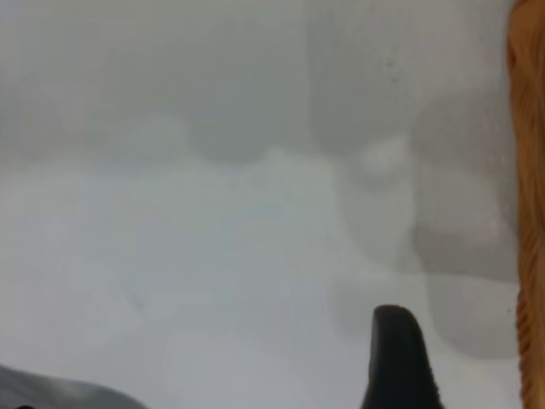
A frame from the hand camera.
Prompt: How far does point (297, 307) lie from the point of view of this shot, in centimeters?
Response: approx. 25.7cm

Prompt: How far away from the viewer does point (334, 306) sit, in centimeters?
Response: approx. 25.9cm

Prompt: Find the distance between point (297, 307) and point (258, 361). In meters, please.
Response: approx. 0.031m

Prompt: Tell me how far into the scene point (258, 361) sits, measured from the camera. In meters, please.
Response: approx. 0.267m

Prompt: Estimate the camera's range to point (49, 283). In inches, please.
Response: approx. 9.5in

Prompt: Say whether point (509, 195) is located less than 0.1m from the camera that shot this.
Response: no

